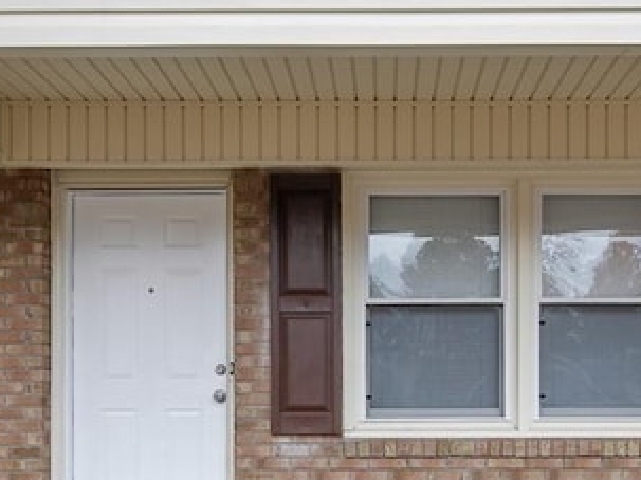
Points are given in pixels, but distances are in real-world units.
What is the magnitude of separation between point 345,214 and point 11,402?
2.03 metres

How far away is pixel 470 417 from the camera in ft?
14.8

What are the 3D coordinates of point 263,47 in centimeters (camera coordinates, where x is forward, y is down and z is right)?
(314, -69, -20)

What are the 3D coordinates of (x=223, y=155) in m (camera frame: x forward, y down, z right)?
(4.56, -0.44, -0.50)

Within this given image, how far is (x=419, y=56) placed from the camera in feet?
10.5

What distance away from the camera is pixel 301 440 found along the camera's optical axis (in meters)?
4.48

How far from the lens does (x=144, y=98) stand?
4.56m

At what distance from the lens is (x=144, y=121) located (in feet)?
15.2

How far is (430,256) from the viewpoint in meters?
4.63

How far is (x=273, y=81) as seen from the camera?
4198 millimetres

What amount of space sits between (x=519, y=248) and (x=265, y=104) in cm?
154

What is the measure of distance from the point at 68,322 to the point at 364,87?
2035mm

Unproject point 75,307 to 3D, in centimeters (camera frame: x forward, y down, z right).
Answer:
(474, 37, -132)

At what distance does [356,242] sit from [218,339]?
35.8 inches

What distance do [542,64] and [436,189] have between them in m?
0.97

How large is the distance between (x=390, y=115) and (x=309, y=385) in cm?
148

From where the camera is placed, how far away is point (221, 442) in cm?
462

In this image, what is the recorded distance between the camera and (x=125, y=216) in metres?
4.76
